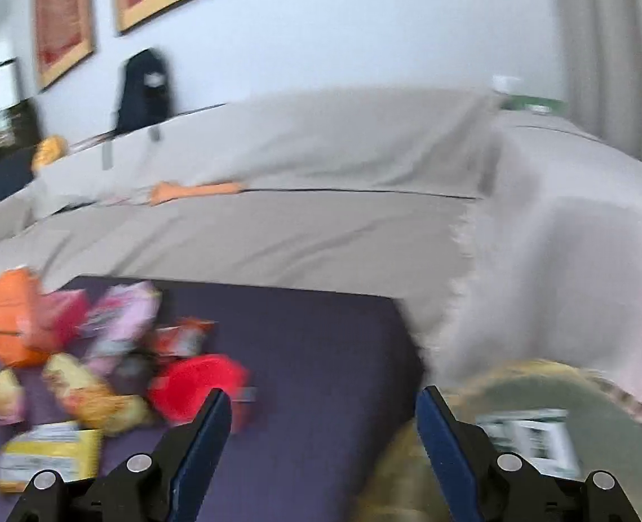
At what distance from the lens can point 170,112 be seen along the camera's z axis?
1.298 meters

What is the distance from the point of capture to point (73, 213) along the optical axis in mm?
1250

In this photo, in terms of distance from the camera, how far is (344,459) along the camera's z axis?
0.671 feet

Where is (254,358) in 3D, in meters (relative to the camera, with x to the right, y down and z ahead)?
(-0.062, 0.089, 0.311)

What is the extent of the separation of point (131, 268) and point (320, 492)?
0.609 m

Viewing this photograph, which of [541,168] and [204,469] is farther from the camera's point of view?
[541,168]

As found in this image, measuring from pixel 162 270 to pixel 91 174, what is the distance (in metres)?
1.143

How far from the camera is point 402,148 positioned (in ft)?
2.793

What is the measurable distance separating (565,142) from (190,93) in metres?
1.327

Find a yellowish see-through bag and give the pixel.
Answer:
[548,434]

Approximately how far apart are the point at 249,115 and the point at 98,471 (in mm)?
998

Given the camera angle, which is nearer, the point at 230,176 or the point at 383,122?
the point at 383,122

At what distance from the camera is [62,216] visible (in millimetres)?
1230

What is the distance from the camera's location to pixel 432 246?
1.858ft

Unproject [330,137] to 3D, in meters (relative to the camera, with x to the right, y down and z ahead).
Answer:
(0.025, -0.340, 0.916)

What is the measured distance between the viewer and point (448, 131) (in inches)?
31.09

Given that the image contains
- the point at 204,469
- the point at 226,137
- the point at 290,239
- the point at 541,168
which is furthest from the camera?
the point at 226,137

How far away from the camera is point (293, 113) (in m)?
0.936
